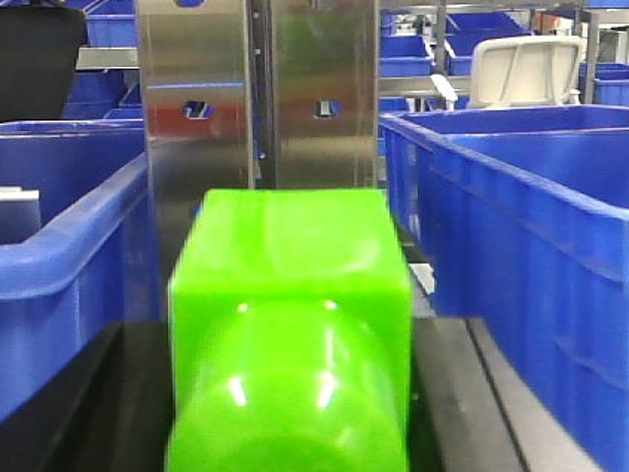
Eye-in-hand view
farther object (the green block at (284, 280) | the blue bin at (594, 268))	The blue bin
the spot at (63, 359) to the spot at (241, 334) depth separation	183 millimetres
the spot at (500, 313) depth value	495 millimetres
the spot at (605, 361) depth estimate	354 millimetres
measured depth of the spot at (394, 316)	93 millimetres
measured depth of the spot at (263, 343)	86 millimetres
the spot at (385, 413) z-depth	86 millimetres
